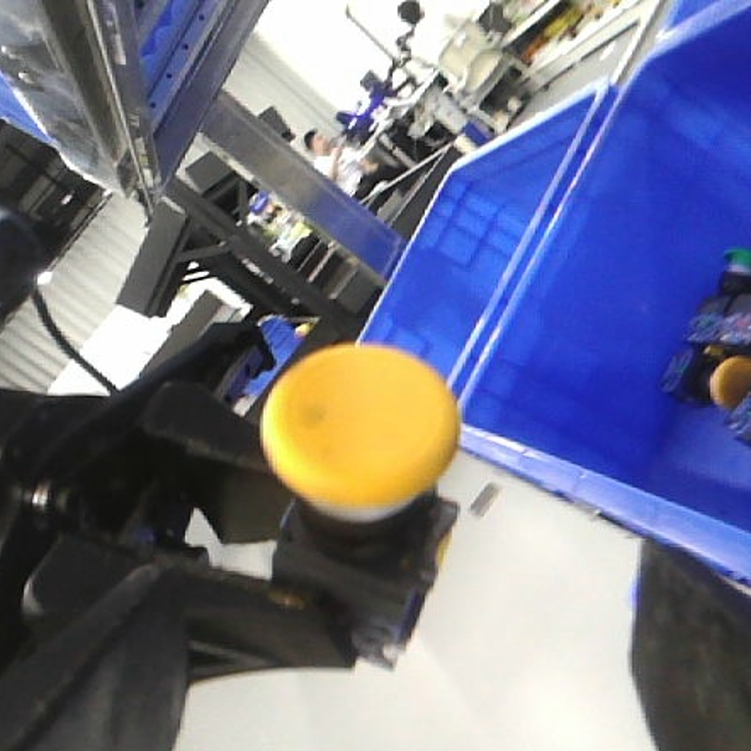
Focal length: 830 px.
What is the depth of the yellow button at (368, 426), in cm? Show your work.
Physical size ≈ 3.7 cm
Opposite edges: (262, 426), (459, 426)
Size in the image = 459 - 262 = 197 px
Distance = focal length × physical size / size in the image = 830 × 3.7 / 197 = 15.6 cm
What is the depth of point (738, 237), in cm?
65.1
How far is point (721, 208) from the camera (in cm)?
64.6
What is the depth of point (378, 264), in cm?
107.2
